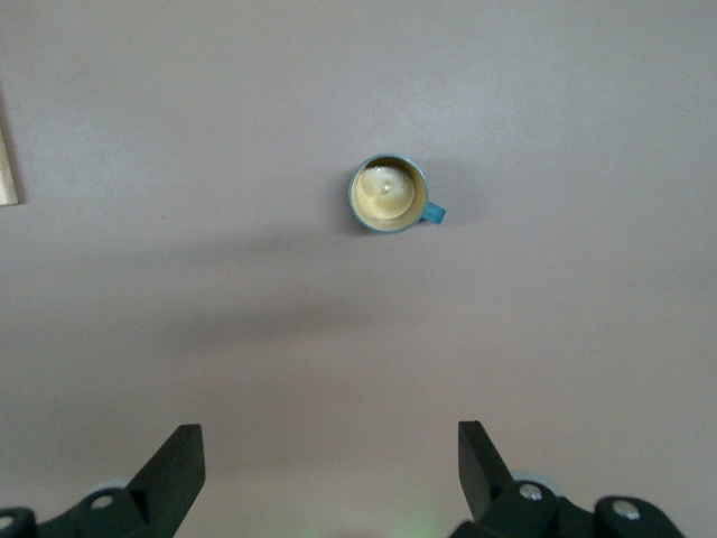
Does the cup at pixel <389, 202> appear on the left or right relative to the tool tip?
Right.
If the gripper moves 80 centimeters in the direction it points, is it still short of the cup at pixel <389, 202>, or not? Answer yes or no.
No.
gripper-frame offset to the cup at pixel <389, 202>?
4.9 centimeters right, 10.0 centimeters up, 38.7 centimeters forward.
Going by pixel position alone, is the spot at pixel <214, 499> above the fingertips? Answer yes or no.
No.
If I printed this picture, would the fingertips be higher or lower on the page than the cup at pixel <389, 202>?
Lower.
